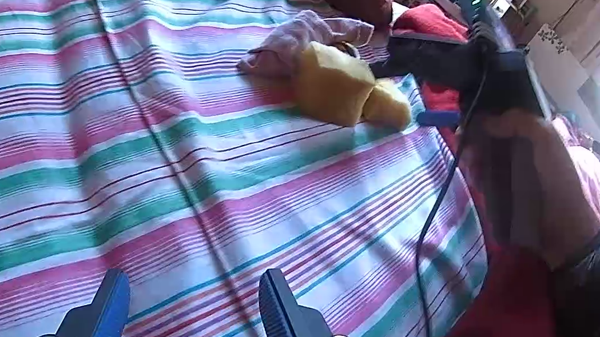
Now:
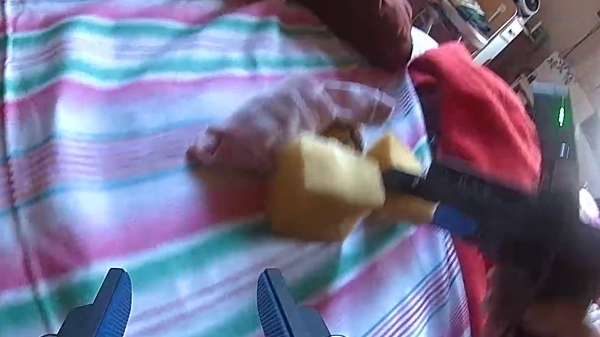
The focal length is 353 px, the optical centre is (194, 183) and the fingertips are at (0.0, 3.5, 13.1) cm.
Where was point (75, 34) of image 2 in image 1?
out of view
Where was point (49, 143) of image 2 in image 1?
[149, 49]
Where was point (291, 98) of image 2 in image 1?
[302, 23]
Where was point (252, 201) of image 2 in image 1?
[286, 96]
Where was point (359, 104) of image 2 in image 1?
[348, 28]
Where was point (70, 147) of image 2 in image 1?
[163, 53]
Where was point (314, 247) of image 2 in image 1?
[334, 126]
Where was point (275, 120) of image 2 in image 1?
[293, 36]
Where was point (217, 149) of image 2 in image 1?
[256, 61]
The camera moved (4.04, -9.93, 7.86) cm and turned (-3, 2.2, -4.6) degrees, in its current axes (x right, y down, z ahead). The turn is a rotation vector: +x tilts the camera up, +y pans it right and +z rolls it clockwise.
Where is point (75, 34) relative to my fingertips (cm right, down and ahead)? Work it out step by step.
Match in image 1: out of view, so can't triangulate
Estimated depth ≈ 22.1 cm
Right of the camera ≈ -8.3 cm
Down from the camera ≈ -10.4 cm
From the fingertips = (right, down, depth) - fingertips = (-8.3, -10.4, 22.1) - (0.0, 3.5, 13.1) = (-8.3, -13.9, 9.0) cm
Between the fingers? no
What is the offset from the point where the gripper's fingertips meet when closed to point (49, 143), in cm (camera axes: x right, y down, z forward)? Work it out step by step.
Match in image 1: (149, 49)
Lens distortion: too large to triangulate
Estimated depth ≈ 17.5 cm
Right of the camera ≈ -7.7 cm
Down from the camera ≈ -2.1 cm
From the fingertips = (right, down, depth) - fingertips = (-7.7, -2.1, 17.5) - (0.0, 3.5, 13.1) = (-7.7, -5.6, 4.4) cm
Between the fingers? no
